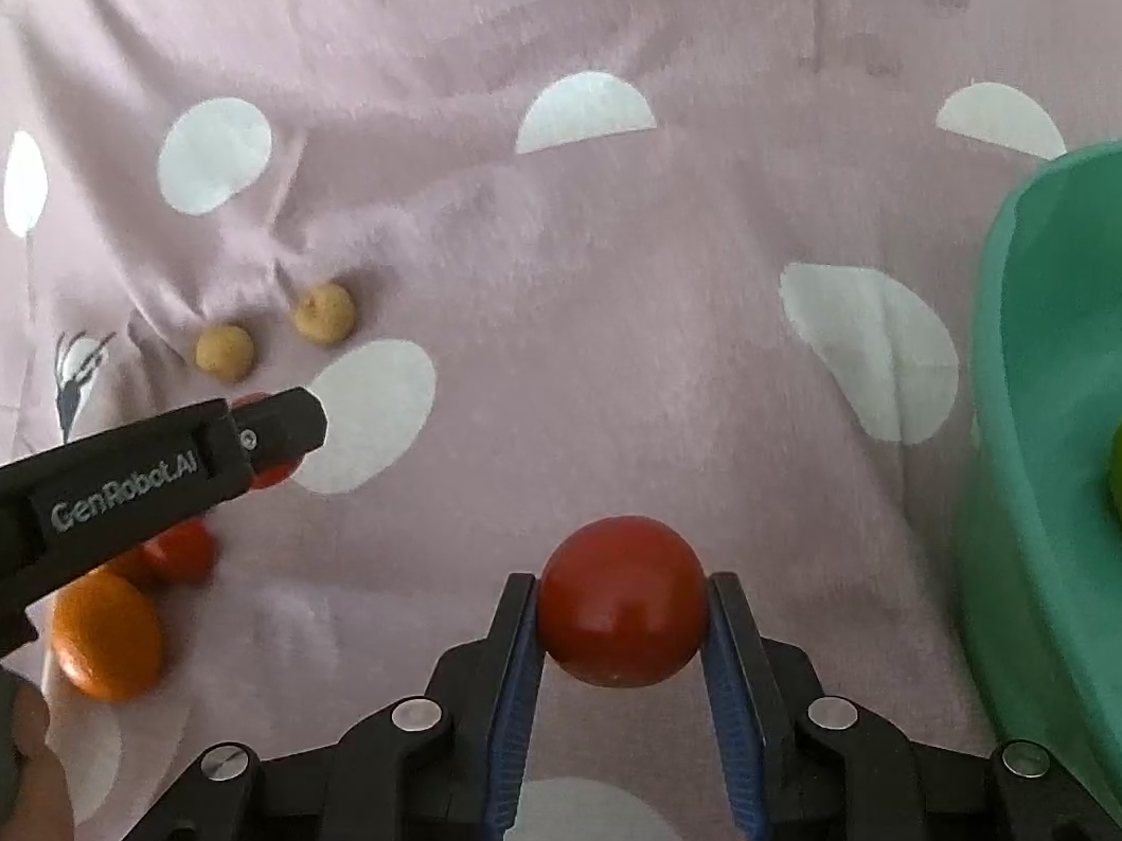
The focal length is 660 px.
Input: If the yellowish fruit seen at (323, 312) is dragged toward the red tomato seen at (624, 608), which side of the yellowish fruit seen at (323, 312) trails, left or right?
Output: left
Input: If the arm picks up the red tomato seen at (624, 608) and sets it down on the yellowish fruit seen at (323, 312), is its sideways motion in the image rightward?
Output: no
